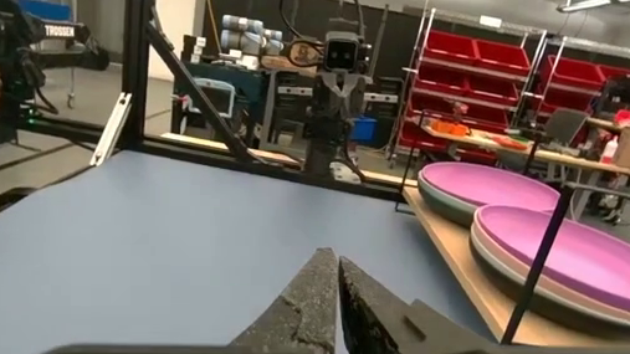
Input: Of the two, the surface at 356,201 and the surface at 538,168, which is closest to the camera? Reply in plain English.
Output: I'd say the surface at 356,201.
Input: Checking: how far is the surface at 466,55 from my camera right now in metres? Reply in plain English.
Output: It's roughly 3.81 m from the lens.
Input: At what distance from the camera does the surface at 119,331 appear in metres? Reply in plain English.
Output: I'd estimate 0.31 m.
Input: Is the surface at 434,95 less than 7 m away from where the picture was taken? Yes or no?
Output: Yes
